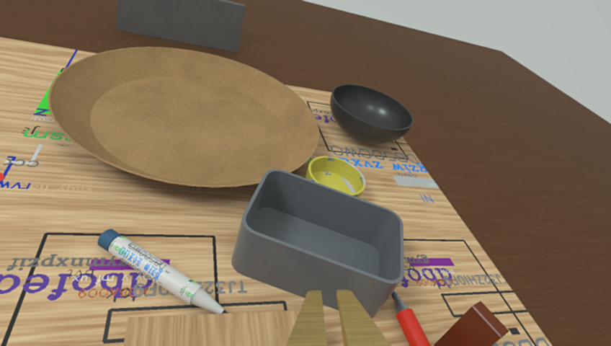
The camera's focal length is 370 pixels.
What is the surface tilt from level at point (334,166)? 85°
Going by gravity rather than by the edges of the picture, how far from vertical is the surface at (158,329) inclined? 90°
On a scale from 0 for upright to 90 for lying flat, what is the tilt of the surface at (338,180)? 90°
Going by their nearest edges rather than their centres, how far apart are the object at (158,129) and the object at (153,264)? 46 mm
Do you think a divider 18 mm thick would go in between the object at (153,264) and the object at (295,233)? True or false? True
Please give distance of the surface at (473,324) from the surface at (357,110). 344 mm
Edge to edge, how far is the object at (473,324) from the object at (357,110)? 235 mm
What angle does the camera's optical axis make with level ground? 36°
